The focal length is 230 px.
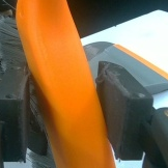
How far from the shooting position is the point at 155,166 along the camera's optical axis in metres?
0.074

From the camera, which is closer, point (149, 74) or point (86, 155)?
point (86, 155)

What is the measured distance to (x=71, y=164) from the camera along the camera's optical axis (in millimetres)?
87

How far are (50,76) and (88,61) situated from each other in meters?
0.372

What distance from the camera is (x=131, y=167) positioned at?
26.1cm

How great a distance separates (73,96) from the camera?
3.40 inches

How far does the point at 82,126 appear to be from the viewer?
0.087 meters

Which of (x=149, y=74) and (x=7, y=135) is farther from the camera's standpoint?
(x=149, y=74)

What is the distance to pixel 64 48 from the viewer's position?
86mm

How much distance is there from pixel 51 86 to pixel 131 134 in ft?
0.107

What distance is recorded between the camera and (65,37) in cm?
8.6

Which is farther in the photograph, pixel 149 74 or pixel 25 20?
pixel 149 74

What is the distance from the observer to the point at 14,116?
0.233 feet

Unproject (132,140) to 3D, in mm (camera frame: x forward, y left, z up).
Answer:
(81, -16, -19)

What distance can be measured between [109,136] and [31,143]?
0.042 m

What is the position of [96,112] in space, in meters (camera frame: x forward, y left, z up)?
(0.089, -0.005, -0.011)

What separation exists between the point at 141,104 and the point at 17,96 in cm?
4.0
